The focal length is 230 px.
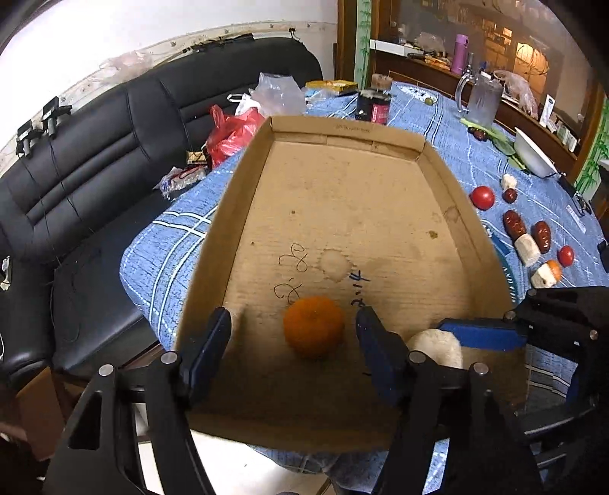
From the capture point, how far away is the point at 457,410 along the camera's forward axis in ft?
0.18

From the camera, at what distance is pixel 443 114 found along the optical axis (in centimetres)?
41.6

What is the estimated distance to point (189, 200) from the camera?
0.713ft

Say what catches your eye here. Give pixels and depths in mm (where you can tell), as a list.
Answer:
- orange (313,327): 112 mm
- shallow cardboard tray (342,129): 254 mm
- black sofa (76,171)
- dark jar (373,106): 309 mm
- glass mug (483,99)

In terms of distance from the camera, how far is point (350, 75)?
1.23 m

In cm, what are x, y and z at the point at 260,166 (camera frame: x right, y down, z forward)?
(-3.3, -8.5, 22.8)

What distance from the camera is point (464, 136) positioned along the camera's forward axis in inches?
13.63

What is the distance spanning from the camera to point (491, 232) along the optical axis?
0.644 ft

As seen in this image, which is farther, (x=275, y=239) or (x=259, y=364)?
(x=275, y=239)

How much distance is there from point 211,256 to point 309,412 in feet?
0.35

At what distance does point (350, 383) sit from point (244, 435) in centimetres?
6.6

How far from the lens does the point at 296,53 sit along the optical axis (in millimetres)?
945

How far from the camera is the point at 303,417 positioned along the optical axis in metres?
0.10

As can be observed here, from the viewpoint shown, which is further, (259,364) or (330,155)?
(330,155)

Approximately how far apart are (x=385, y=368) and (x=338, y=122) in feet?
0.86

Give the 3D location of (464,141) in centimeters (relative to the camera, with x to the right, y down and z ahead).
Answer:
(33.7, -21.3, 33.2)

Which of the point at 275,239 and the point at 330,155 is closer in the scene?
the point at 275,239

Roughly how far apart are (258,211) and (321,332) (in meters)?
0.12
